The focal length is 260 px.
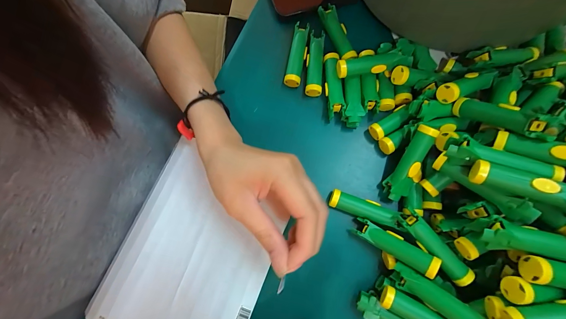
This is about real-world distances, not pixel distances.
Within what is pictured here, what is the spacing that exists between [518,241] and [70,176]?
1.191ft

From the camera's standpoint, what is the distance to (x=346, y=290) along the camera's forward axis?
26.8cm

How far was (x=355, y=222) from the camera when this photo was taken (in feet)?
0.935

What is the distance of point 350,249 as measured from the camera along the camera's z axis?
27.8cm

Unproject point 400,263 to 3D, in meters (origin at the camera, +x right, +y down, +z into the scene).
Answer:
(0.112, 0.099, 0.245)

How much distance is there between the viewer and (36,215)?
0.204 meters

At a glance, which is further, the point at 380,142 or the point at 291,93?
the point at 291,93

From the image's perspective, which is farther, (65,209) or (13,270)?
(65,209)

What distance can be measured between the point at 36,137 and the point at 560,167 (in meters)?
0.396

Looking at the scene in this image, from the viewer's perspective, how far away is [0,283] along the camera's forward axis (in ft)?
0.600

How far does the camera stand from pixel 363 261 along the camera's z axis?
272mm

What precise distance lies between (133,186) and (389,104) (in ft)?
1.048

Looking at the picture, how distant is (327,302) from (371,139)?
0.608ft

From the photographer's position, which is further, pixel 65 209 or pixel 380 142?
pixel 380 142

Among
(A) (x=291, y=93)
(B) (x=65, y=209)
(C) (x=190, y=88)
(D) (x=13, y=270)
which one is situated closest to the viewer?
(D) (x=13, y=270)

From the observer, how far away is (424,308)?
22.7 centimetres

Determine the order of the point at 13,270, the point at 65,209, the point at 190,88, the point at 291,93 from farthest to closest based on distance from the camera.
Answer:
1. the point at 291,93
2. the point at 190,88
3. the point at 65,209
4. the point at 13,270

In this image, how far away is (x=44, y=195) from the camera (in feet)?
0.676

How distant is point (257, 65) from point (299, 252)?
250 millimetres

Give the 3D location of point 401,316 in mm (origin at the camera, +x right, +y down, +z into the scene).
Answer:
(107, 142, 232)

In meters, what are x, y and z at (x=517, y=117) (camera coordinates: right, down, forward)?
(0.200, -0.036, 0.219)

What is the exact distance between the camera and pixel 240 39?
14.23 inches

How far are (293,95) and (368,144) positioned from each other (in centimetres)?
10.8
